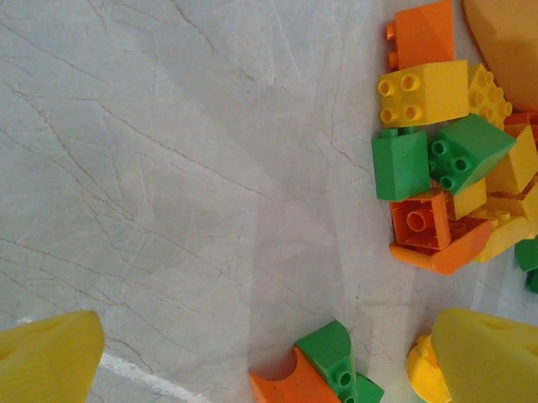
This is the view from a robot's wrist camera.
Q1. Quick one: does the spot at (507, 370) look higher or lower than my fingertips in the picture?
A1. Lower.

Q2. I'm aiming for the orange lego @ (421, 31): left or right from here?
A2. Right.

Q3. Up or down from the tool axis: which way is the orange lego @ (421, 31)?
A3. Up.

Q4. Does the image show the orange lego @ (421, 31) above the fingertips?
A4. Yes.

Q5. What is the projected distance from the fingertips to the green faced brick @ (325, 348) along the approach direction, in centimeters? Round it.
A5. About 6 centimeters.

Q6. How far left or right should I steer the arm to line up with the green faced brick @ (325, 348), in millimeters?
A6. Right: 33 millimeters.

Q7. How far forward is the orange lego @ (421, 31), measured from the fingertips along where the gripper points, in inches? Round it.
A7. About 5 inches.

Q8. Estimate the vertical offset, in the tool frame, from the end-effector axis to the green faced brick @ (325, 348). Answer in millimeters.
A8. Down: 79 millimeters.

